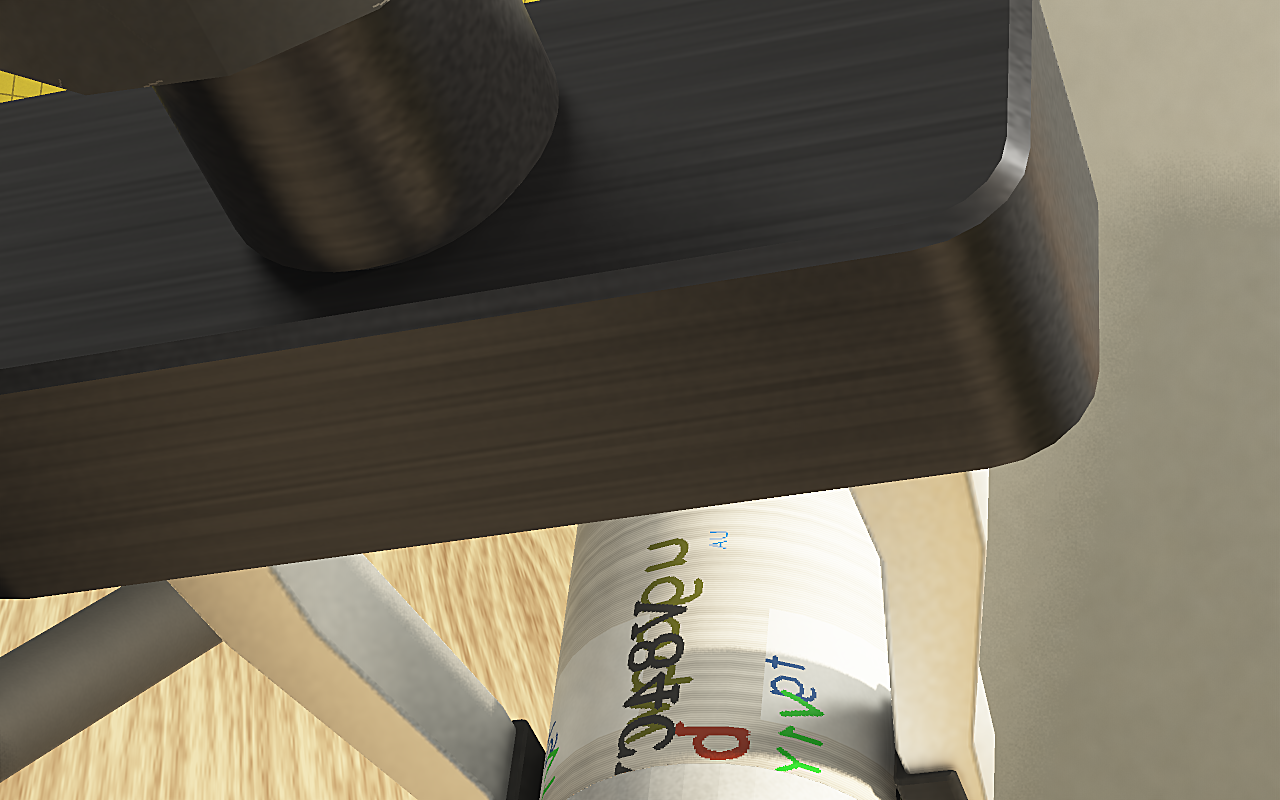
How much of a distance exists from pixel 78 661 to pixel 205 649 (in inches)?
1.75

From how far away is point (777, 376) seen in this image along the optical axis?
1.161 ft

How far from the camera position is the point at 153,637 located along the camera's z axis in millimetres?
648

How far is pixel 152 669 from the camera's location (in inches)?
25.53

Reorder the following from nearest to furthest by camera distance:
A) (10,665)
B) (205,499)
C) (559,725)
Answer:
(205,499)
(559,725)
(10,665)

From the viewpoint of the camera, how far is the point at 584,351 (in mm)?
354

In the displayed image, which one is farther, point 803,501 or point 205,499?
point 803,501

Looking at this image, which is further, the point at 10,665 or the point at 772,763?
the point at 10,665

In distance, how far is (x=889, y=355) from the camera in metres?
0.349

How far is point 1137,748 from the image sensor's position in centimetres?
270.2

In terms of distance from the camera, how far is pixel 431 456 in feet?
1.216

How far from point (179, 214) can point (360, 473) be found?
40 mm

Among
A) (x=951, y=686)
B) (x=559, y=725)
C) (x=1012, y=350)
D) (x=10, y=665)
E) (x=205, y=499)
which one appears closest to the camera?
(x=1012, y=350)

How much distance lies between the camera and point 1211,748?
2658 mm

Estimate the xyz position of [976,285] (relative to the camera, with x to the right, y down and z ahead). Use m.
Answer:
(0.038, -0.013, 0.341)

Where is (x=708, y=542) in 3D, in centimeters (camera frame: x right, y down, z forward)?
(1.1, 2.2, 46.7)

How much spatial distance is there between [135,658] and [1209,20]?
2082 mm

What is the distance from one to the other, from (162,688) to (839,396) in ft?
2.035

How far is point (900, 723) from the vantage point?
17.11 inches

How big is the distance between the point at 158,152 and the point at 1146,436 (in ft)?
7.674

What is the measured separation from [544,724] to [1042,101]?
0.638 meters

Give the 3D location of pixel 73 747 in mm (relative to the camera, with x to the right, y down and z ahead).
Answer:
(-165, 101, 884)
